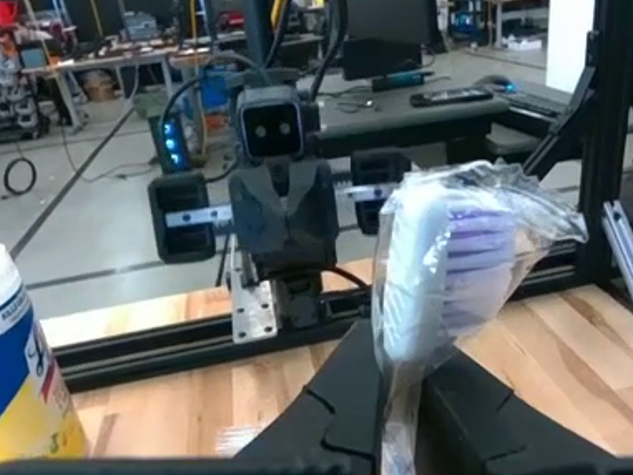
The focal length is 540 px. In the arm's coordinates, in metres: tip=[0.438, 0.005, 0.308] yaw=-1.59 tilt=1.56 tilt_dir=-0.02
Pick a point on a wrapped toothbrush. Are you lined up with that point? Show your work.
Wrapped toothbrush: at (446, 264)
Going straight down, the gripper lands: below the image
Gap right in the image ≈ 0.008 m
Gap up in the image ≈ -0.023 m (as if seen from straight overhead; perspective puts the point's pixel above the landing spot)
Image right, in the arm's axes = (cos(yaw), sin(yaw)) = (cos(-1.59), sin(-1.59)) = (-0.019, -1.000)
Image up, in the arm's axes = (-sin(yaw), cos(yaw)) = (1.000, -0.019)
Move = gap right × image right + gap up × image up = 0.008 × (-0.019, -1.000) + (-0.023) × (1.000, -0.019) = (-0.023, -0.008) m
Target = tip + move = (0.438, 0.005) + (-0.023, -0.008) = (0.415, -0.003) m
Length of the move = √((-0.023)² + (-0.008)²) = 0.024 m
Lined up (within 0.02 m)? 0.024 ≥ 0.02, so no
